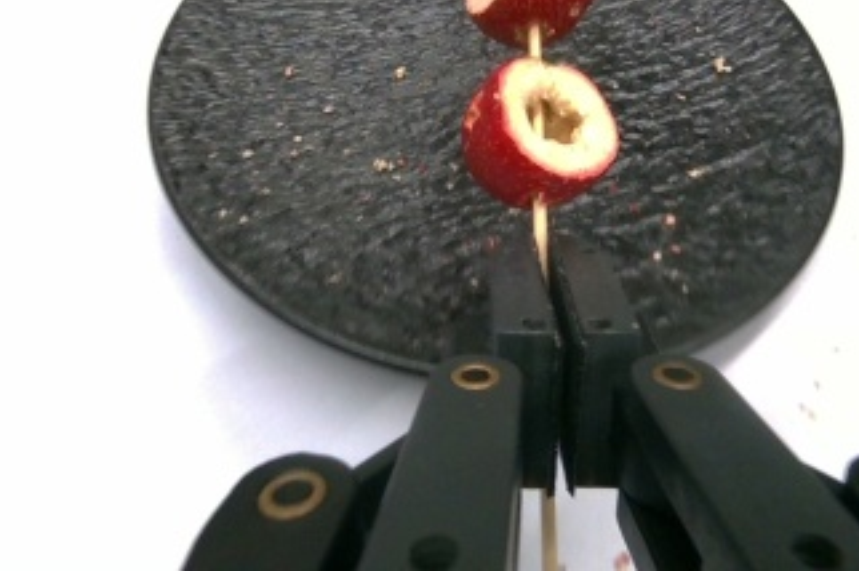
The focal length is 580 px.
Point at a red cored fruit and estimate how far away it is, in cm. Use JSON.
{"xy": [526, 164], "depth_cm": 9.2}
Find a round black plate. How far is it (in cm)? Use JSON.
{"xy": [332, 204], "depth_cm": 16.0}
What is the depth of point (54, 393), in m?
0.143
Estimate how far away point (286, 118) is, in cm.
17.3
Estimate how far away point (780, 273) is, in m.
0.150
